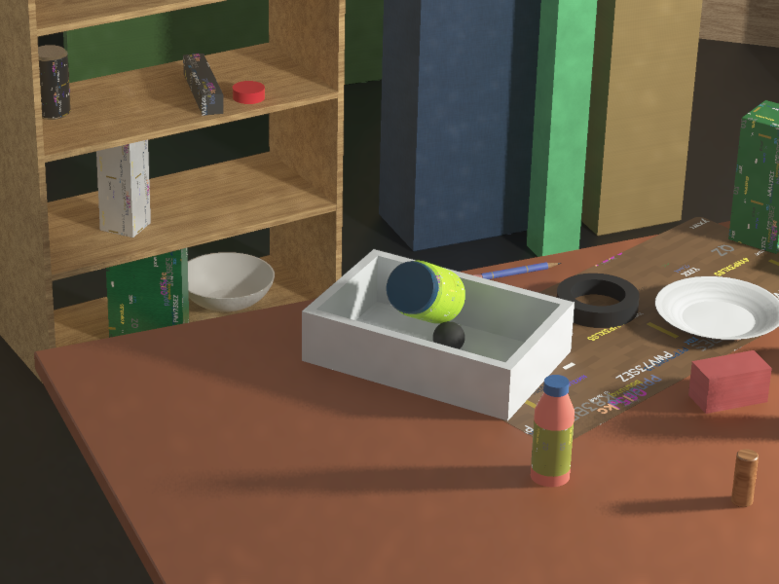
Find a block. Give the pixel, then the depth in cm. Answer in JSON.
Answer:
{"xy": [729, 382], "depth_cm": 276.3}

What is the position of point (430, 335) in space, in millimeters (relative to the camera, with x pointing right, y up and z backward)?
(56, -58, -2926)

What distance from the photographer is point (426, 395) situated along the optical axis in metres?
2.79

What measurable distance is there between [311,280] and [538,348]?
64.41 inches

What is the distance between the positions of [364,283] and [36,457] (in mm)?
1125

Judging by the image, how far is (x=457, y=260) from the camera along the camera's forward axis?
4.55m

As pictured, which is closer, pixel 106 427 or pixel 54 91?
pixel 106 427

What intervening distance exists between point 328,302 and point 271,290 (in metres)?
1.53

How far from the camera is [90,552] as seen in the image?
11.855 feet

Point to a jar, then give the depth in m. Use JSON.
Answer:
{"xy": [426, 291], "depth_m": 2.794}

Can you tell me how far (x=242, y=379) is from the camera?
9.260 feet

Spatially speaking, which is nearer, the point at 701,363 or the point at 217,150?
the point at 701,363

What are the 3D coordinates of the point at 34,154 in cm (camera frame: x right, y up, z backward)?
(-62.5, 24.3, -381.8)

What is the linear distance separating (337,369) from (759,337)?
0.58m

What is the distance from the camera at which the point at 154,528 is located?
2.53 m

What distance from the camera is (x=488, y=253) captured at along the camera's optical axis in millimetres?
4578

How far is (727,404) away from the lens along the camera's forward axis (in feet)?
9.12

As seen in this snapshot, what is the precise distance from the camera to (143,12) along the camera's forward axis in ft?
12.45

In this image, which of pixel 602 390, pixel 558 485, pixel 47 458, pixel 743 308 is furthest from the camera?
pixel 47 458
